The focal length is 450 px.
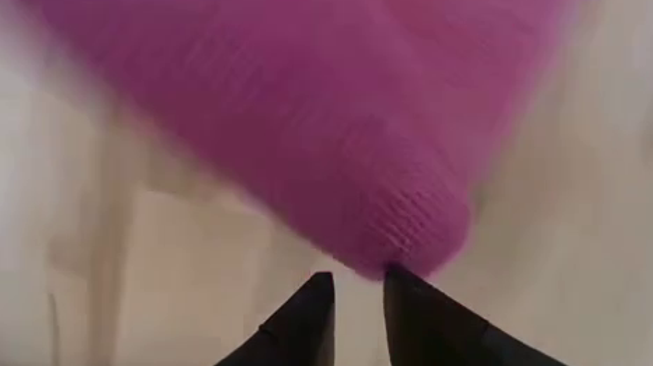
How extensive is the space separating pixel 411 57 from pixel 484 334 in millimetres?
80

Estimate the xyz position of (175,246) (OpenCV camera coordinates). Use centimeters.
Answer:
(-4.9, 2.1, 14.6)

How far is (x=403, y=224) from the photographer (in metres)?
0.129

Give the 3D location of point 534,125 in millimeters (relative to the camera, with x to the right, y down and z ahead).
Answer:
(59, -16, 131)

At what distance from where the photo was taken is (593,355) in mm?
143

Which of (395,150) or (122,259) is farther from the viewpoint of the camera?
(122,259)

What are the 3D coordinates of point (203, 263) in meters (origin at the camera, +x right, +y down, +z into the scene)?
(-0.040, 0.026, 0.146)

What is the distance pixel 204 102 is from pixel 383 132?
51mm

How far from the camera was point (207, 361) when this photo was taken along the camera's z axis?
0.153 meters

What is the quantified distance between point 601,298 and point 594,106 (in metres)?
0.059

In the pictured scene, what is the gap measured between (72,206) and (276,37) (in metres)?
0.087

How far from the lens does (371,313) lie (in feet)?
0.477

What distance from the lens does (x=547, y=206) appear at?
0.135 meters

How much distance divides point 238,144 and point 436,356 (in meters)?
0.084

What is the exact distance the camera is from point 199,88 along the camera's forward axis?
0.421ft

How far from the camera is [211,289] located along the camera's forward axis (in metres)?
0.148

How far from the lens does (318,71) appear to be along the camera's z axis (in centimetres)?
12.5

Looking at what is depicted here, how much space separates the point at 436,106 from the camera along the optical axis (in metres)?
0.128

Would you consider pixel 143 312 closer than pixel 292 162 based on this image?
No

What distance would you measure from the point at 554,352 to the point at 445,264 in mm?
47

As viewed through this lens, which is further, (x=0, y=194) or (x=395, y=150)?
(x=0, y=194)
